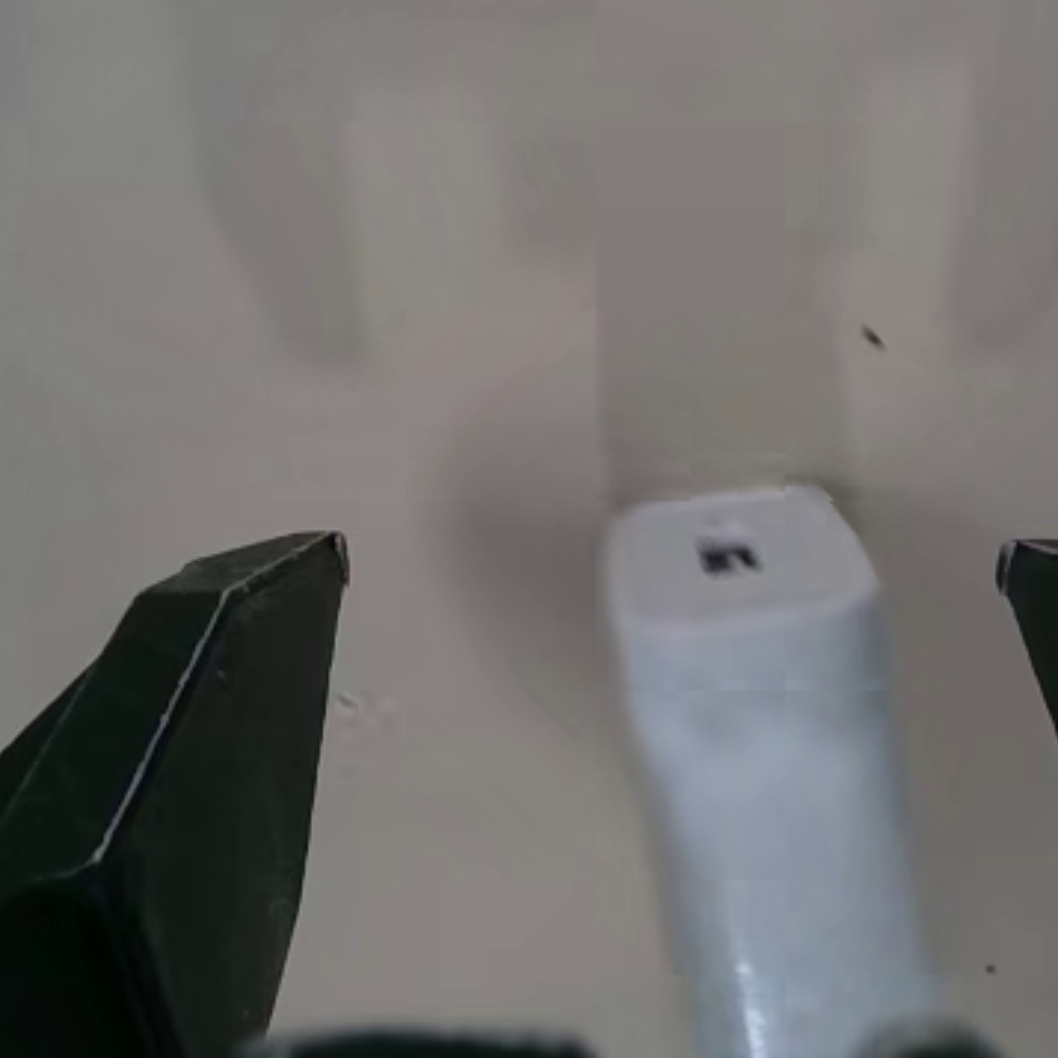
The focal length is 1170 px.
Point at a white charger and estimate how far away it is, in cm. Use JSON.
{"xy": [745, 594], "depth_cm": 11.4}
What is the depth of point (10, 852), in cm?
6.1
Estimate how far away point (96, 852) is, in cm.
6.0
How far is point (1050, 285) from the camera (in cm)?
13.1
